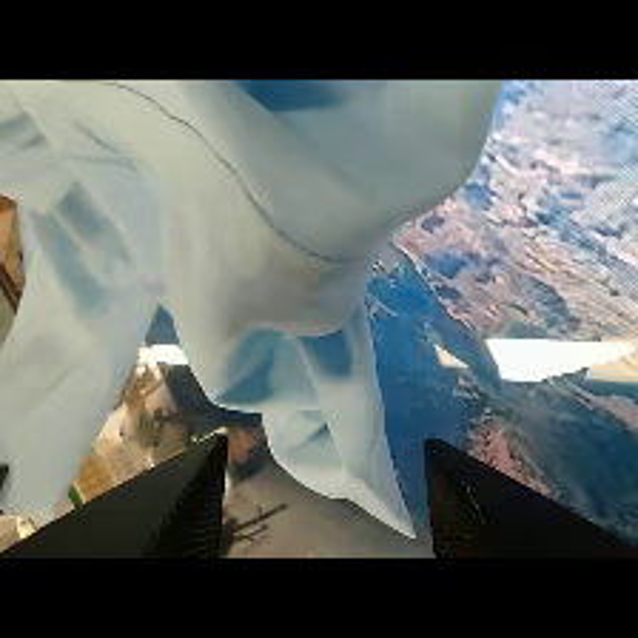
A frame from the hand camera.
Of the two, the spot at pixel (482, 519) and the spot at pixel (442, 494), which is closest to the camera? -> the spot at pixel (482, 519)
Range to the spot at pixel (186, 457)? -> about 0.146 m
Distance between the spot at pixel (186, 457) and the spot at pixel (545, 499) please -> about 0.075 m
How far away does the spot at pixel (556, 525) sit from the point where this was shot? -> about 0.112 m
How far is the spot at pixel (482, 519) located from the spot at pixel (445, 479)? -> about 0.022 m
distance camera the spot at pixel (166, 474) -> about 0.135 m
